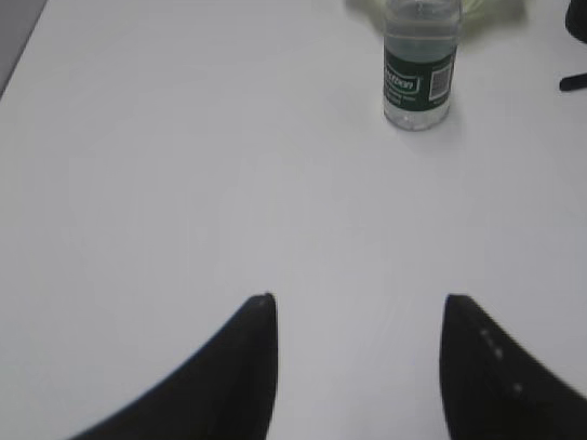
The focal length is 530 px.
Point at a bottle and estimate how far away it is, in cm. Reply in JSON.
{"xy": [424, 3], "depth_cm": 37.8}
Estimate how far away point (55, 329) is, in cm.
36.0
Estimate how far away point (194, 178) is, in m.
0.437
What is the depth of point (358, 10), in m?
0.572
